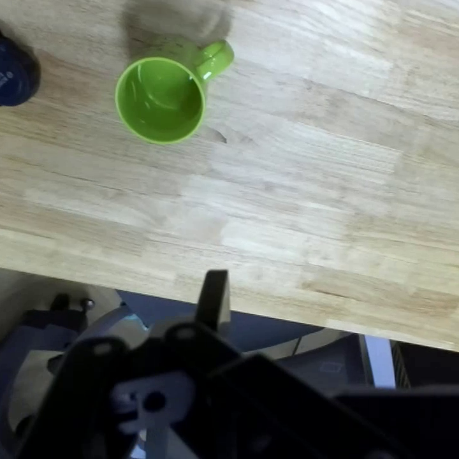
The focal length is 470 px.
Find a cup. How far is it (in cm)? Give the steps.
Pixel: (160, 96)
Edge pixels: (132, 63), (205, 100)
Span in pixels = sqrt((205 - 132)^2 + (100 - 63)^2) = 82 px
True span: about 9.2 cm
Distance from the camera = focal length * true span / span in pixels = 470 * 9.2 / 82 = 52.7 cm
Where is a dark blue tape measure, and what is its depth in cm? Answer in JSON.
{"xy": [2, 71], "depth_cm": 48.5}
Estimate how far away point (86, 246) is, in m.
0.66
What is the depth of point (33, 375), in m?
1.86
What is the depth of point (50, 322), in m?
1.55
